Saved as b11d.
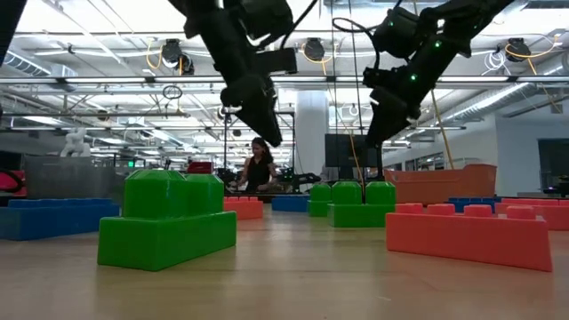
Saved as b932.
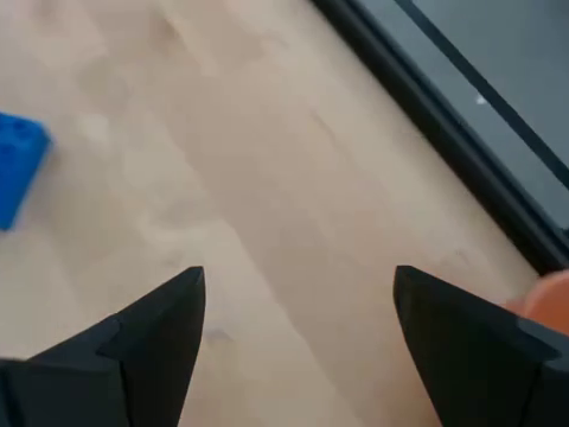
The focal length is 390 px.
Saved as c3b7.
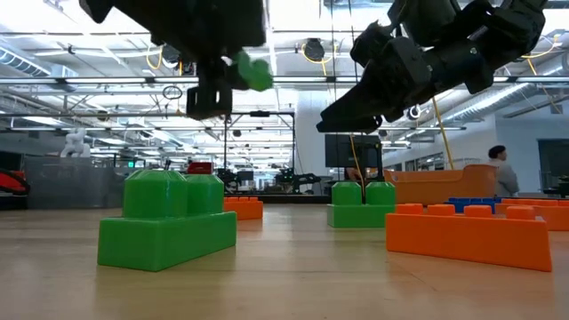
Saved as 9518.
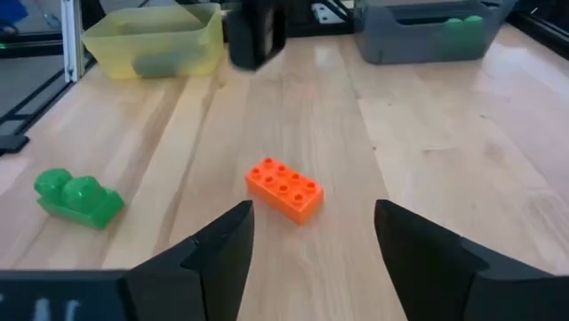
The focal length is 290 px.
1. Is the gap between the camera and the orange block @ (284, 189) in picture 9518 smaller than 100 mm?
no
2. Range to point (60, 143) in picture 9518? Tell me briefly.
Maybe 331 mm.
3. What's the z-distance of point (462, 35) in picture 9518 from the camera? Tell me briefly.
Its depth is about 378 mm.
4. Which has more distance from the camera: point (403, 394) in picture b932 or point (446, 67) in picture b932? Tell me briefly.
Point (446, 67) in picture b932 is the more distant one.
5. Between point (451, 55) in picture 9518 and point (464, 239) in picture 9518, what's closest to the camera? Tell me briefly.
Going with point (464, 239) in picture 9518.
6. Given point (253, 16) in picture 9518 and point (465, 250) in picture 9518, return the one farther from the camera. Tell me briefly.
Point (253, 16) in picture 9518 is the farther one.
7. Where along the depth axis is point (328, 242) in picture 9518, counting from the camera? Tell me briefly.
Around 220 mm.
